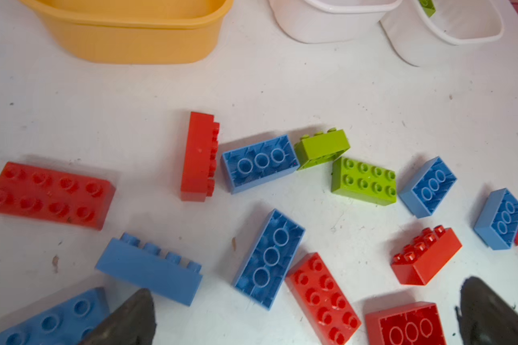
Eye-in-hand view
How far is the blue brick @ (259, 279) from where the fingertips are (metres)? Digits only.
0.125
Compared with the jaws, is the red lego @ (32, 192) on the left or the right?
left
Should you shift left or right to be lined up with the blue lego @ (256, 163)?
left
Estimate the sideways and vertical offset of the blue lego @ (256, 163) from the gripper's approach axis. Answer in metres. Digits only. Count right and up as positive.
[-0.022, -0.026]
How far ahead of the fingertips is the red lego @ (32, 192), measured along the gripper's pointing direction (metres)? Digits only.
0.093
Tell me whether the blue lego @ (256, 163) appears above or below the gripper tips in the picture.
above
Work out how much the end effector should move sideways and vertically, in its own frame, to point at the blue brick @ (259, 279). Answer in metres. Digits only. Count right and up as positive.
[-0.018, -0.090]
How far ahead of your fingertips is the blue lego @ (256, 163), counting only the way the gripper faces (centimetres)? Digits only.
14.4
